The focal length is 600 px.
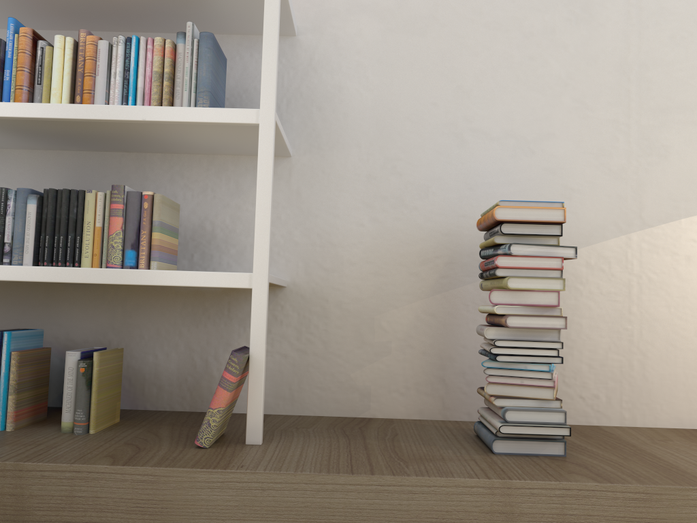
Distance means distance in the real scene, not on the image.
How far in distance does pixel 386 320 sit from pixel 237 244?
591 millimetres

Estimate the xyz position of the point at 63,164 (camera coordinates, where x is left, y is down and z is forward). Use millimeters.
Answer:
(1023, -348, 2168)

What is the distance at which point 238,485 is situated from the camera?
1.38m

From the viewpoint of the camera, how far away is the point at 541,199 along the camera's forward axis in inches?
84.0

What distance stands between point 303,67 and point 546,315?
4.00ft

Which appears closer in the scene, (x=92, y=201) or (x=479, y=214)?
(x=92, y=201)

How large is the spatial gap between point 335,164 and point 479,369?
0.88 m

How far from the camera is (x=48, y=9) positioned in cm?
204

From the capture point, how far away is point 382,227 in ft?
7.01

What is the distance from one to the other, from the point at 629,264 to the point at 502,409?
2.71 ft

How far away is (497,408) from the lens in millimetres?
1710

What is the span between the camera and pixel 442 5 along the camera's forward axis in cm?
219

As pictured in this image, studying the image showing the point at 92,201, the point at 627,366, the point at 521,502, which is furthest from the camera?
the point at 627,366

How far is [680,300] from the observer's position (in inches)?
82.8

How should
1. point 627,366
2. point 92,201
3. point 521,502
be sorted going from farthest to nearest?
point 627,366
point 92,201
point 521,502

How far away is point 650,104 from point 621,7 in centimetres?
37

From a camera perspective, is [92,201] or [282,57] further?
[282,57]

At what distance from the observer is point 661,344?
6.87ft

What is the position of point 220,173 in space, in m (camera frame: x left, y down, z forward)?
(0.46, -0.32, 2.16)

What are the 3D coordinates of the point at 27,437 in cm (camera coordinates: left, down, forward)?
(87, 48, 164)

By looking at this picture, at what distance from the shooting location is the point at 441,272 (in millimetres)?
2121

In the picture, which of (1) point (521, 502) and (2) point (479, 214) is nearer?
(1) point (521, 502)

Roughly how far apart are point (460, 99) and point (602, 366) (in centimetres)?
106
